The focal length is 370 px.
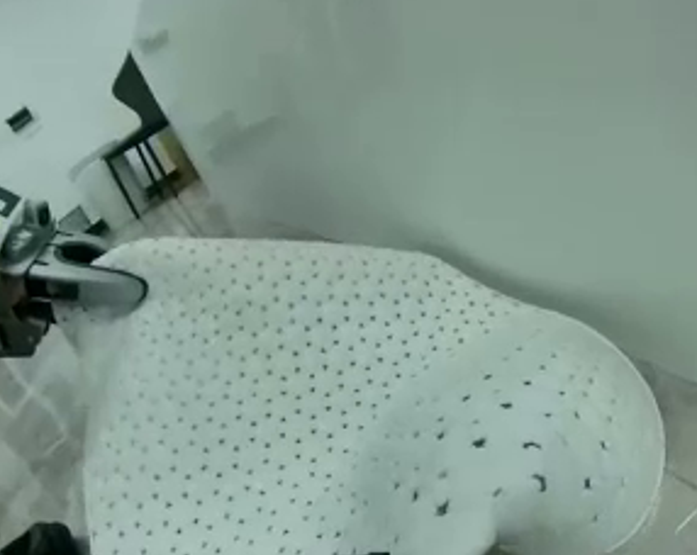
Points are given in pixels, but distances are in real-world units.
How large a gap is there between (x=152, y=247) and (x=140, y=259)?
0.059 feet

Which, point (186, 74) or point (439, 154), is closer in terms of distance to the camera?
point (439, 154)

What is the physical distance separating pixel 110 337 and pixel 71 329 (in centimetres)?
4.3

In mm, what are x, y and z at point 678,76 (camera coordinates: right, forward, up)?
(156, 141, 114)

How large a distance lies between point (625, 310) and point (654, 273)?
0.139ft

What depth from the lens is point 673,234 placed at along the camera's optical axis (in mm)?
179

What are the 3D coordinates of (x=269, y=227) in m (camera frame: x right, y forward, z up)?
(-0.175, 0.847, 0.113)

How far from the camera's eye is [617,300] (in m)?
0.235

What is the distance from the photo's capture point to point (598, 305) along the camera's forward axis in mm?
253

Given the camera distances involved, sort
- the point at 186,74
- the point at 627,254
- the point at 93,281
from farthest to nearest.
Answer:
the point at 186,74
the point at 93,281
the point at 627,254

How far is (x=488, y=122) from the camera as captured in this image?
0.863ft

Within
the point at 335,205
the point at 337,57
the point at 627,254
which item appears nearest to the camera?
the point at 627,254

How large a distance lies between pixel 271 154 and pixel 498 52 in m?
0.468

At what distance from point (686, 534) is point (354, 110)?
0.448 metres

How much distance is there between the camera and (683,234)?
17.3cm

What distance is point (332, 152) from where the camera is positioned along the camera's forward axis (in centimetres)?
47.5

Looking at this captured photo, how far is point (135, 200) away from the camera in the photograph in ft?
7.334

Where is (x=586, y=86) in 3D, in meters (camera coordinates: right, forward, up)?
(0.130, 0.188, 0.119)

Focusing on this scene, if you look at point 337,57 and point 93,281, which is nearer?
point 93,281

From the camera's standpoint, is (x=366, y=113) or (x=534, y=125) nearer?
(x=534, y=125)

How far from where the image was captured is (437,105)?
11.65 inches

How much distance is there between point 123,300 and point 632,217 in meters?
0.410

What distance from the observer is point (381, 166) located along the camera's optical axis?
0.410m
